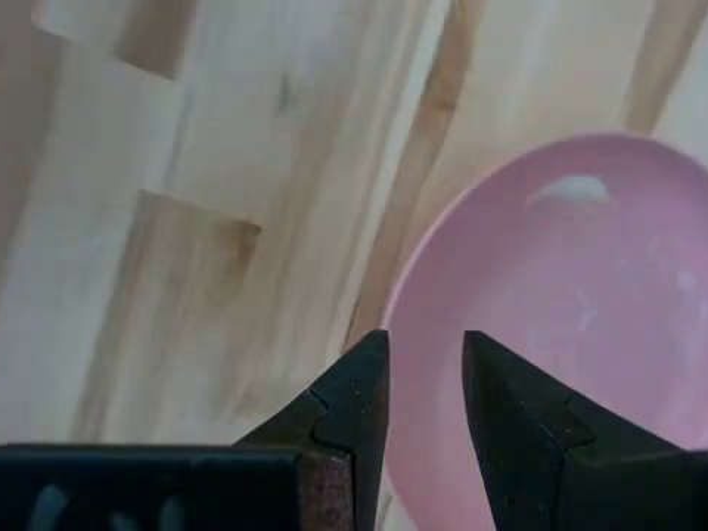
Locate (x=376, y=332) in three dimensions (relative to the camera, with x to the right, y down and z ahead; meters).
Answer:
(0.005, 0.014, 0.102)

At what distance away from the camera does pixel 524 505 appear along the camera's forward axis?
7.1 cm

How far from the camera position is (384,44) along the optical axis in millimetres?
189

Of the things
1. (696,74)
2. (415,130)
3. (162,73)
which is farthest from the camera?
(696,74)

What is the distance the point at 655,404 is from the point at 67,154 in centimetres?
29.3

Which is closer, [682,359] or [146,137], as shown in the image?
[146,137]

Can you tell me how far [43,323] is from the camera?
6.87 inches

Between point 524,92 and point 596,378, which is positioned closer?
point 524,92

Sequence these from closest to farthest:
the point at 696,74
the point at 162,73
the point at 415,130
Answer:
the point at 162,73
the point at 415,130
the point at 696,74

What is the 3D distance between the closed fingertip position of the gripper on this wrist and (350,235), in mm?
94

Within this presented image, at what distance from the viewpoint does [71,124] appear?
169mm

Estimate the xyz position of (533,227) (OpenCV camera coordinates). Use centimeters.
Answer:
(8.2, -1.7, 21.3)

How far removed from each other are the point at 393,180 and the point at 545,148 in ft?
0.238

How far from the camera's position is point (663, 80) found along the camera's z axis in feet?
0.721

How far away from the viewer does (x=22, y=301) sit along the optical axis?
17.2 cm

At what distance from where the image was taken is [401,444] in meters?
0.200

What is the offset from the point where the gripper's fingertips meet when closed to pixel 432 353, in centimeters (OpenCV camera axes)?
(1.6, 1.8, 9.6)

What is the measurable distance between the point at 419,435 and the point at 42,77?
193 mm

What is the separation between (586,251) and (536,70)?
0.285 feet

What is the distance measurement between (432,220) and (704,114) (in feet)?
0.515

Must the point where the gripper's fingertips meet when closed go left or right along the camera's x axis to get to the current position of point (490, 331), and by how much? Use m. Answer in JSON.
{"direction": "right", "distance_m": 0.045}

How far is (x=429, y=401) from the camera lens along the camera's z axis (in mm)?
206

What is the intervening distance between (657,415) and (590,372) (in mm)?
55

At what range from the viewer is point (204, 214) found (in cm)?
18.2

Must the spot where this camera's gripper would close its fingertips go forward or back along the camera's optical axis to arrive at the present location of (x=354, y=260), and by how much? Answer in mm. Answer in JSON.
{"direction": "forward", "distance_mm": 88}

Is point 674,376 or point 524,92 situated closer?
point 524,92

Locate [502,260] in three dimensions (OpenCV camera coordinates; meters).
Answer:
(0.067, -0.002, 0.212)
